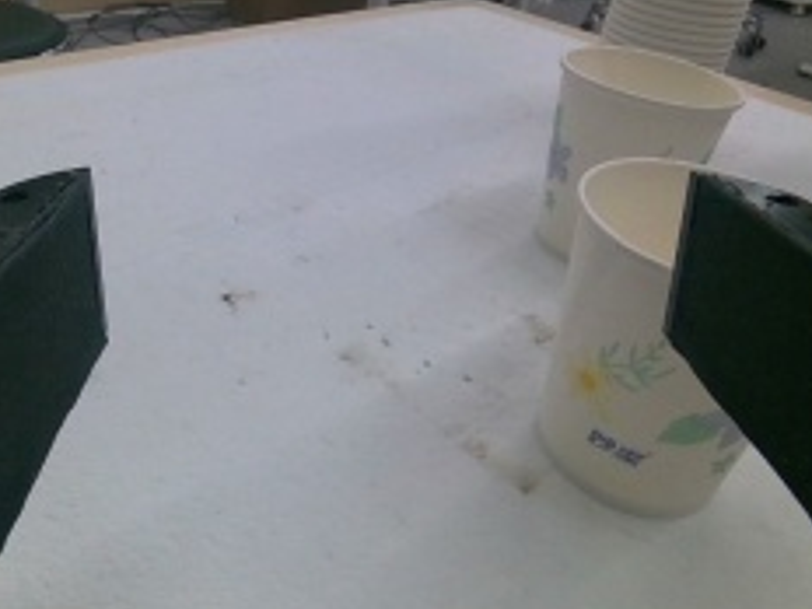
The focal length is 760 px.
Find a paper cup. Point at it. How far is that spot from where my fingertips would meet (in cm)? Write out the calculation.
Where the fingertips would meet: at (383, 256), depth ≈ 11.4 cm
Paper cup: at (642, 439), depth ≈ 19.7 cm
Forward = object depth − fingertip depth = 19.7 − 11.4 = 8.3 cm
Right of the fingertips ≈ 7.5 cm
Down from the fingertips ≈ 5.3 cm
Straight-line distance = √(forward² + right² + down²) = √(8.3² + 7.5² + 5.3²) = 12.4 cm
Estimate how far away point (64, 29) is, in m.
1.210
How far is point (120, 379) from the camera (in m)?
0.233
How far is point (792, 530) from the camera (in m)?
0.212
